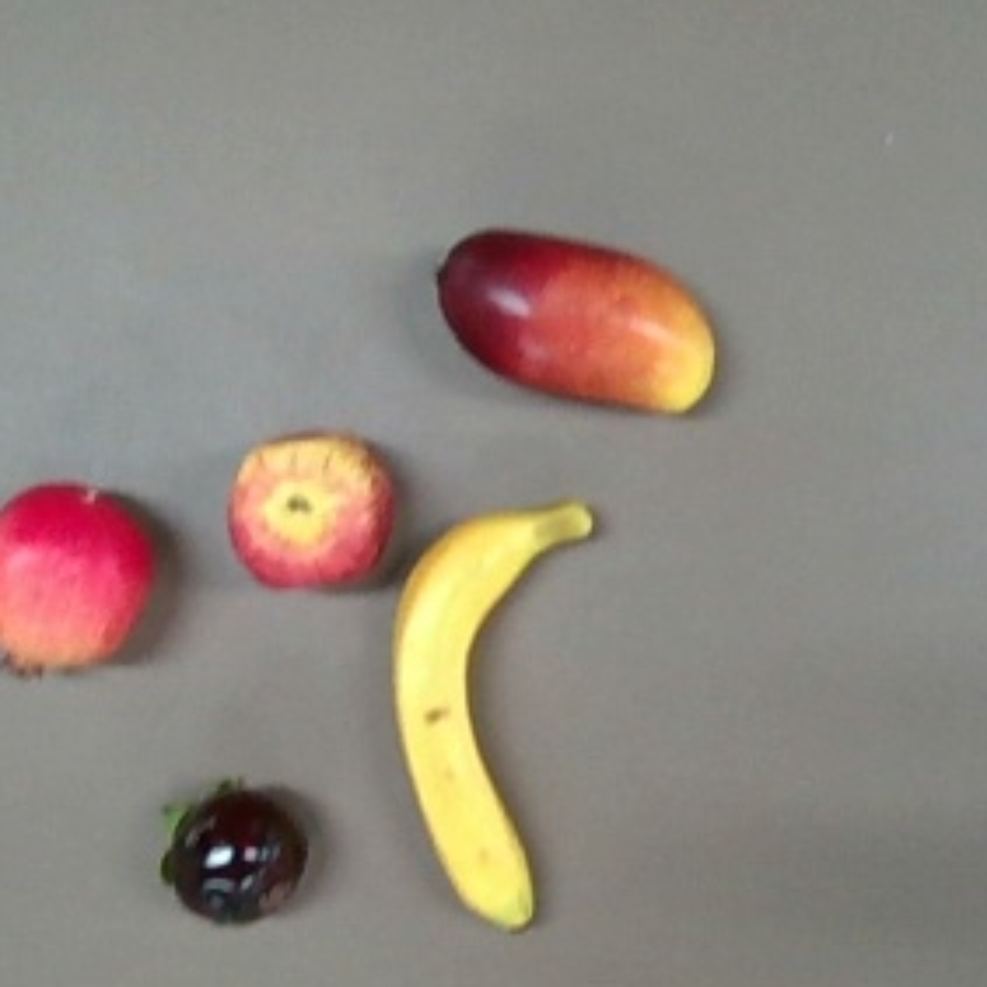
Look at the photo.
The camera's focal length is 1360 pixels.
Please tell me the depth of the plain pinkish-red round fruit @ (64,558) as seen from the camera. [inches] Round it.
22
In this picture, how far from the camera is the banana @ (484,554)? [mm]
582
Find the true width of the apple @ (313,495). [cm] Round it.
7
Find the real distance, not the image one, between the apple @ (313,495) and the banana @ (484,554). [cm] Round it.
8
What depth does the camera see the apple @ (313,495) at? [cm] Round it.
56
